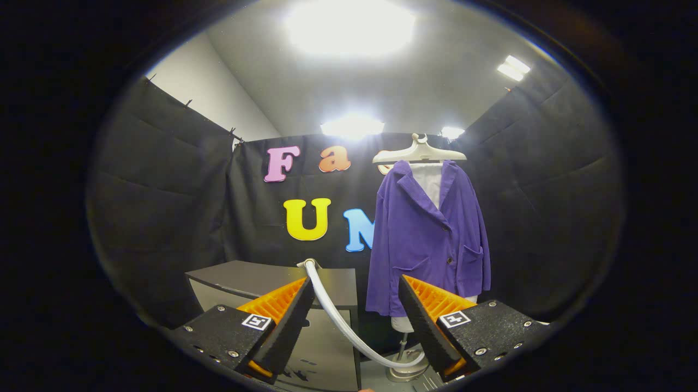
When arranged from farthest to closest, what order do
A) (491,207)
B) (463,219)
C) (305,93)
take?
(305,93), (491,207), (463,219)

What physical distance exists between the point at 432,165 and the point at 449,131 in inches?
128.59

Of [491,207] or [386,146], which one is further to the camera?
[386,146]

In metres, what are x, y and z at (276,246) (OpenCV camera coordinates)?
(-0.472, 0.302, 0.989)

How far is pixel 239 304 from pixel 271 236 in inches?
29.88

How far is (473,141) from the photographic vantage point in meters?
1.04

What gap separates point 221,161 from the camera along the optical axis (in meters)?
0.98

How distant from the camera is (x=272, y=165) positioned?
3.681 ft

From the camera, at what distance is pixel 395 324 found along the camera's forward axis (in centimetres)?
44.3

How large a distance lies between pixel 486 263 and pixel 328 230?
0.86m

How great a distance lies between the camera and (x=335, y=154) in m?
1.22

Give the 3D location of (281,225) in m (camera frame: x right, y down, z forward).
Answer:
(-0.451, 0.155, 1.033)

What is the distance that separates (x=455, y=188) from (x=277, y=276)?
0.68 m

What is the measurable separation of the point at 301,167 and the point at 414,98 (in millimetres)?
2300

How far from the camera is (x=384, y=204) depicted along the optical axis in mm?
571

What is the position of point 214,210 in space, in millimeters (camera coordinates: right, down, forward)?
(-906, 57, 900)

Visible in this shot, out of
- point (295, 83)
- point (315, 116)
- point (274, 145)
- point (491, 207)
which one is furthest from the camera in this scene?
point (315, 116)

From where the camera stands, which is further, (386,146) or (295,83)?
(295,83)

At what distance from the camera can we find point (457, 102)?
2155 mm

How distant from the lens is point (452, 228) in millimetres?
513

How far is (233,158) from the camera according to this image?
1.06 m

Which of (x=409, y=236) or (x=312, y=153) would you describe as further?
(x=312, y=153)

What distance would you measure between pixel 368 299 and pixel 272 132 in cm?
281.9
